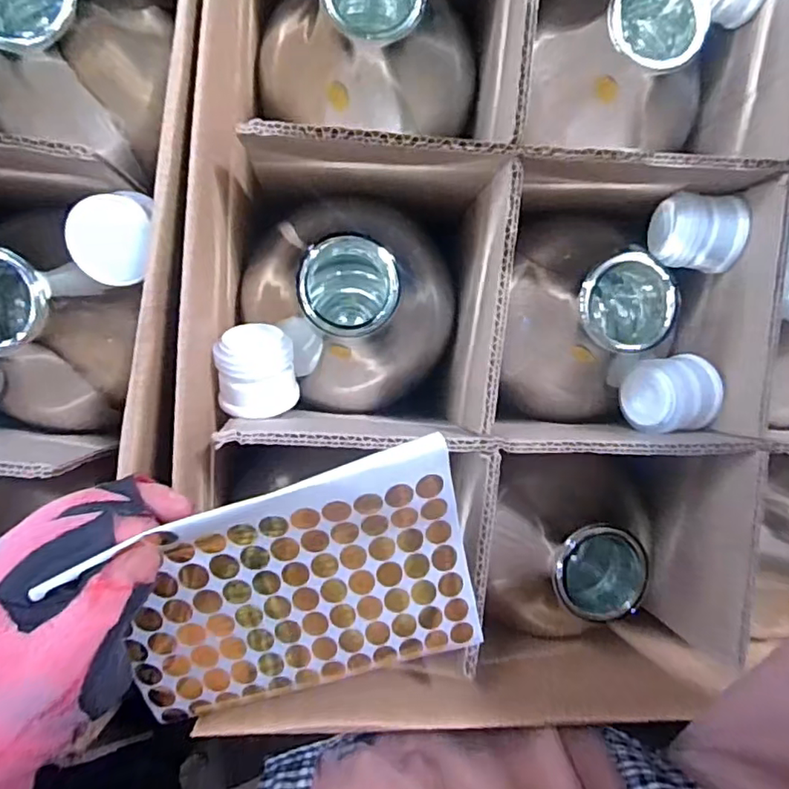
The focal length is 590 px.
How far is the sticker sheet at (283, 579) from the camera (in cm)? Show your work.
Opposite edges: (28, 599), (450, 458)
Actual size ~ 19.6 cm
Apparent size = sqrt((450 - 28)**2 + (599 - 458)**2) = 445 px
Distance from the camera = focal length * actual size / apparent size = 590 * 19.6 / 445 = 26.0 cm
